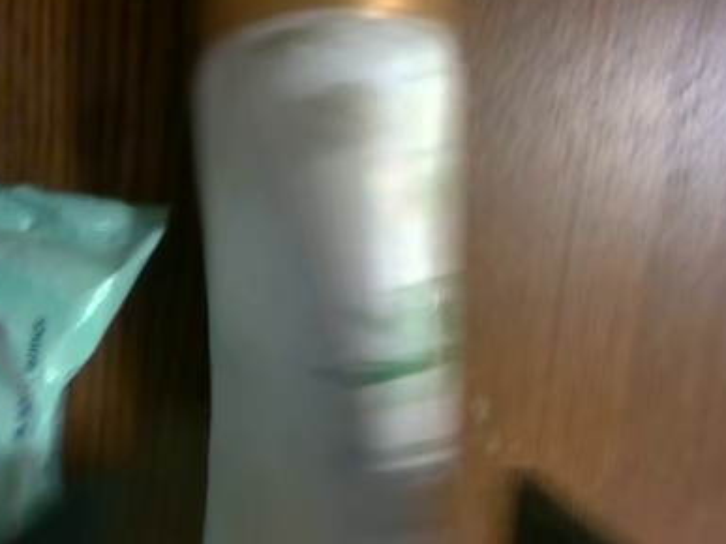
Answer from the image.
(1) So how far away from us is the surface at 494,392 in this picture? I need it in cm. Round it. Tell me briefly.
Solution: 17 centimeters, roughly.
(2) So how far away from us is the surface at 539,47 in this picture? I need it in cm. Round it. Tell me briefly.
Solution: 16 centimeters, roughly.
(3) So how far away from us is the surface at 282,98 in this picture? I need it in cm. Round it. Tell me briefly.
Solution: 10 centimeters, roughly.
